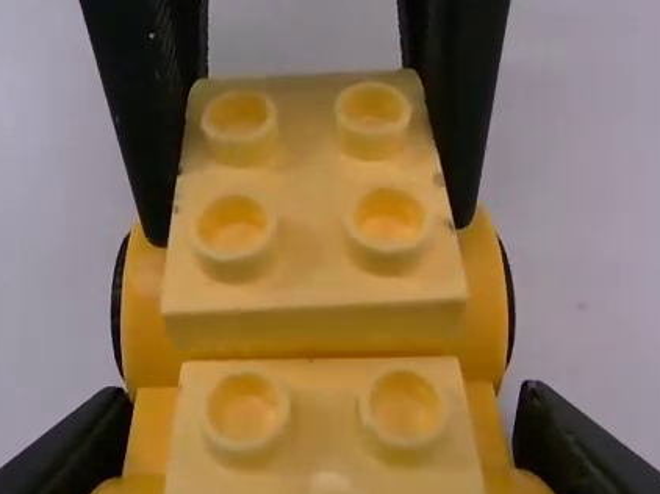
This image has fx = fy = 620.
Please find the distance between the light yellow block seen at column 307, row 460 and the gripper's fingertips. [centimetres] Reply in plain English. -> 3.5 centimetres in a straight line.
